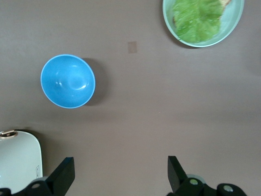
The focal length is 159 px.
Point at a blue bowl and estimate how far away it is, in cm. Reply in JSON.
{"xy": [68, 81], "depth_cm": 43.6}
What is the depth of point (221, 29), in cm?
41.1
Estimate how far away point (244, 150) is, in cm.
50.5
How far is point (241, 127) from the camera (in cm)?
48.6
